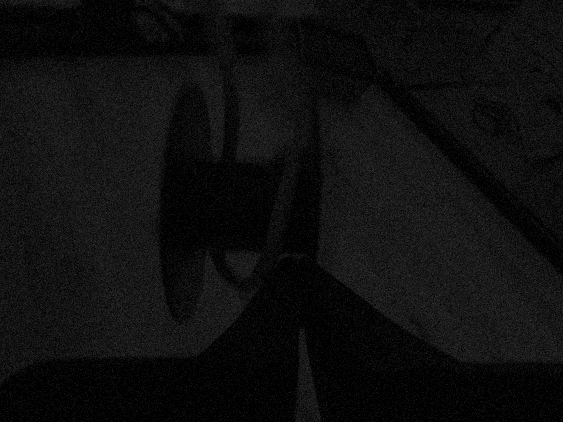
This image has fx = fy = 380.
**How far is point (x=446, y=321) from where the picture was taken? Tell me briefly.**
34.4 cm or so.

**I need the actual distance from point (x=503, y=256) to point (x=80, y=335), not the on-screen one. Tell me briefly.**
Straight line: 42.1 cm.

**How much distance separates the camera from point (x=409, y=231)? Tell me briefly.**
I'd estimate 40.4 cm.

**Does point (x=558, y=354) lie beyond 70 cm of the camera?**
no

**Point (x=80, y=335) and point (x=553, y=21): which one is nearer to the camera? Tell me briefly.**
Looks like point (x=80, y=335).

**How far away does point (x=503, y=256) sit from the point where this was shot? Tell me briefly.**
I'd estimate 42.7 cm.

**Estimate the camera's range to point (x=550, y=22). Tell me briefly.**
Somewhere near 439.6 cm.

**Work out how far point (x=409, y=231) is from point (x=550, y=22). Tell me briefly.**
approx 537.9 cm

